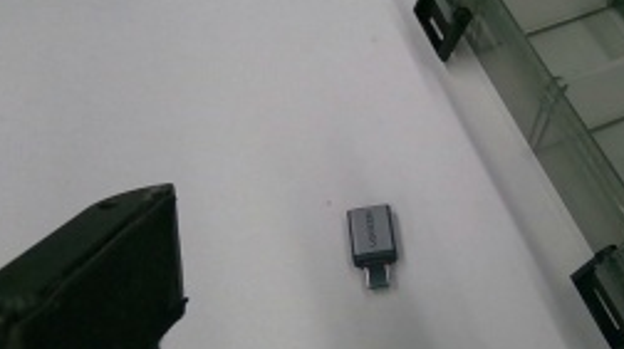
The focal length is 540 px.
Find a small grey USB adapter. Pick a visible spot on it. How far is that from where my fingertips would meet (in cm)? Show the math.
Where the fingertips would meet: pixel (430, 202), depth ≈ 11.2 cm
Small grey USB adapter: pixel (372, 233), depth ≈ 17.4 cm
Ahead = object depth - fingertip depth = 17.4 - 11.2 = 6.2 cm
Right of the fingertips ≈ -1.4 cm
Down from the fingertips ≈ 1.5 cm
Total distance = √(ahead² + right² + down²) = √(6.2² + (-1.4)² + 1.5²) = 6.5 cm
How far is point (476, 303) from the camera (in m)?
0.17
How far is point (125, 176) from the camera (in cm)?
19.6
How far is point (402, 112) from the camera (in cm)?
20.3
